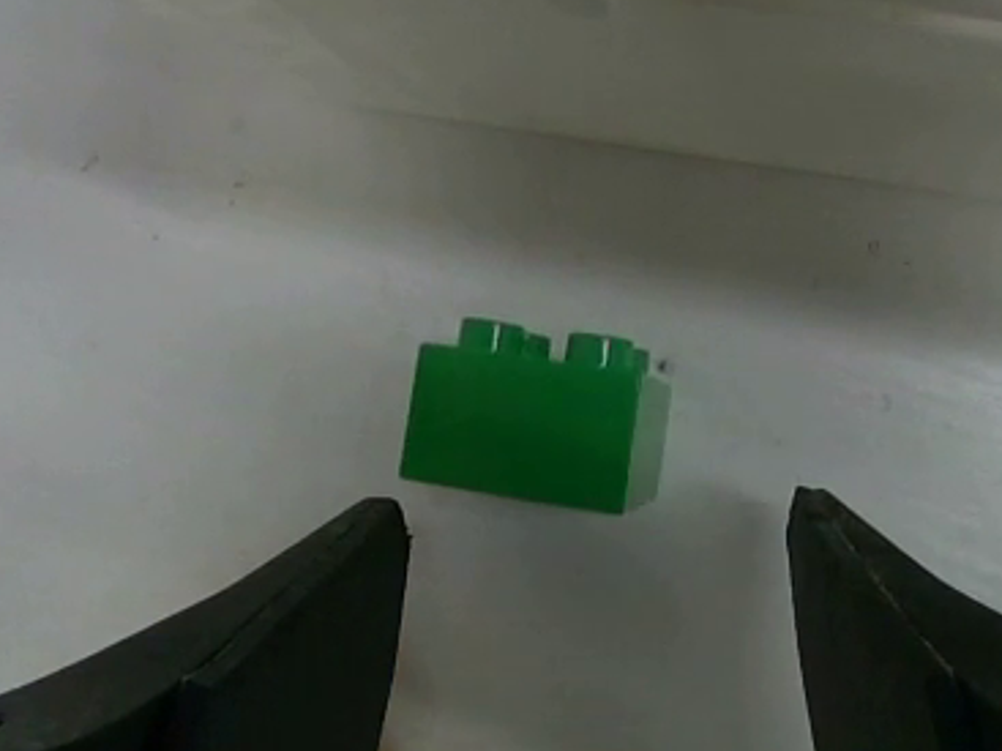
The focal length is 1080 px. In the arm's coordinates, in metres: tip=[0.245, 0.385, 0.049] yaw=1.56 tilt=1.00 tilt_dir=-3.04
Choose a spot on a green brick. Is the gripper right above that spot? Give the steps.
Green brick: pixel (514, 419)
Going straight down, the gripper lands at: (595, 518)
Error right in the picture ~ -0.010 m
Error up in the picture ~ 0.013 m
Picture right, in the arm's axes = (cos(yaw), sin(yaw)) = (cos(1.56), sin(1.56)) = (0.011, 1.000)
Picture up, in the arm's axes = (-sin(yaw), cos(yaw)) = (-1.000, 0.011)
Move = error right * picture right + error up * picture up = -0.010 * (0.011, 1.000) + 0.013 * (-1.000, 0.011) = (-0.013, -0.010) m
Goal = tip + move = (0.245, 0.385) + (-0.013, -0.010) = (0.232, 0.375) m
Distance to move = sqrt((-0.013)**2 + (-0.010)**2) = 0.016 m
Lined up (within 0.02 m)? 0.016 < 0.02, so yes
